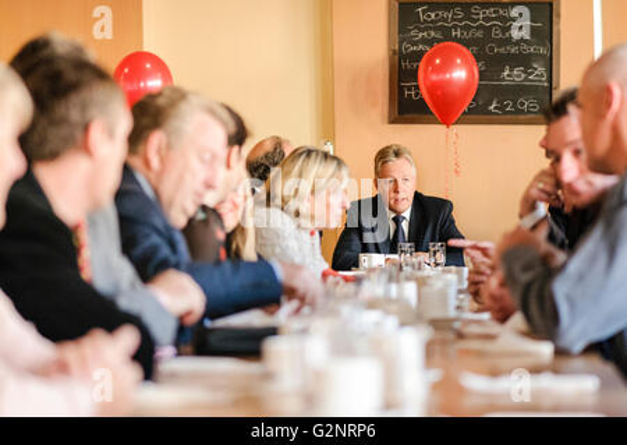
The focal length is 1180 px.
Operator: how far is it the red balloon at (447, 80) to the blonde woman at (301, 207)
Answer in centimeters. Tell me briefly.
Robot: I'd say 145 centimetres.
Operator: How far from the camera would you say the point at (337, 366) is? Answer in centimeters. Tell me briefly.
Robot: 191 centimetres.
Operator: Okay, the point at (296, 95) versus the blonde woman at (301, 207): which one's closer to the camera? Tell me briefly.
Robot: The blonde woman at (301, 207) is nearer the lens.
